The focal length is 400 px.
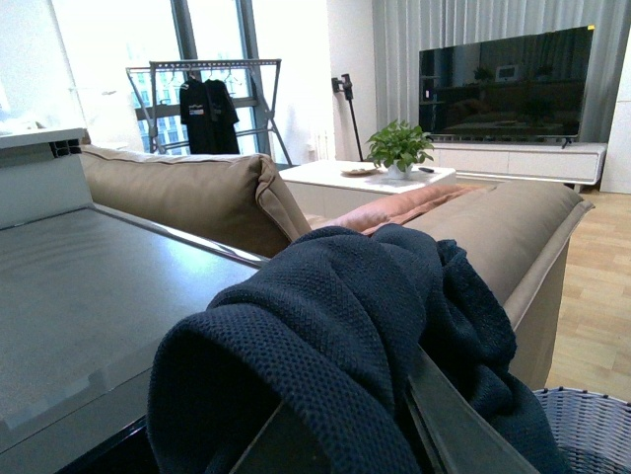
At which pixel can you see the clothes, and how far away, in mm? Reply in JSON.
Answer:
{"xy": [335, 316], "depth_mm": 67}

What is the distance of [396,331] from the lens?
0.072 meters

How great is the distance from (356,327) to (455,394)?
0.020 meters

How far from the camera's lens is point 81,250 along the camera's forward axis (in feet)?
1.393

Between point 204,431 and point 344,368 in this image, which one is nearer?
point 344,368

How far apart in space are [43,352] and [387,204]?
3.100 ft

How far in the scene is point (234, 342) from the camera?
0.201 feet

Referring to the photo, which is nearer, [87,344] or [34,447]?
[34,447]

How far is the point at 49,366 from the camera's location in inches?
8.81

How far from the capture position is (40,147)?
57.8 cm

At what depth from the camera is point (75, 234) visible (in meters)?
0.486

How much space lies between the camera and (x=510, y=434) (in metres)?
0.093

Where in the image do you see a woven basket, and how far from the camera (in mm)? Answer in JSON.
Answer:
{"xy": [592, 426], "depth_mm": 754}

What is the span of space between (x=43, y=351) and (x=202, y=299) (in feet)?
0.330

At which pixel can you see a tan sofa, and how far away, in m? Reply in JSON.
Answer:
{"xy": [198, 193], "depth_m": 0.716}

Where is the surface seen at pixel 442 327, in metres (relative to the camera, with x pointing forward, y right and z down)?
(0.099, 0.032, 0.021)

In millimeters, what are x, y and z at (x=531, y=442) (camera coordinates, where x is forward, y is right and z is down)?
(93, 52, 48)

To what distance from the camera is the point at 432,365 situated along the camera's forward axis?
7.1 cm

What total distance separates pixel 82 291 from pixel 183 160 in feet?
1.717

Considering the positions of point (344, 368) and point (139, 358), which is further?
point (139, 358)
